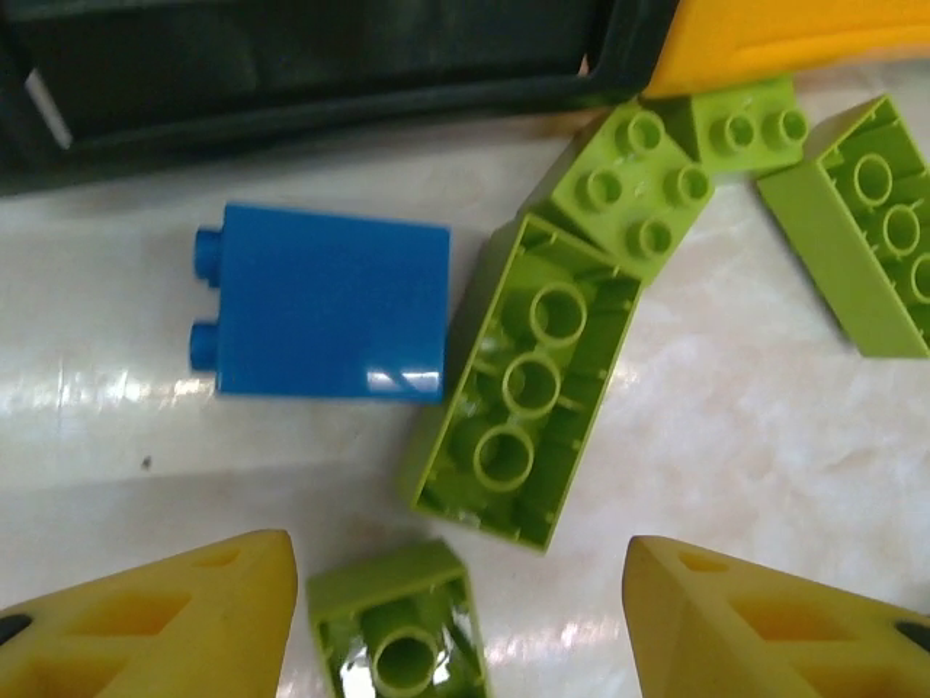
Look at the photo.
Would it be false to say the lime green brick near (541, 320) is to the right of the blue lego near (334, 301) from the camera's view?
No.
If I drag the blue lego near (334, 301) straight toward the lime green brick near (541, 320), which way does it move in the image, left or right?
Right.
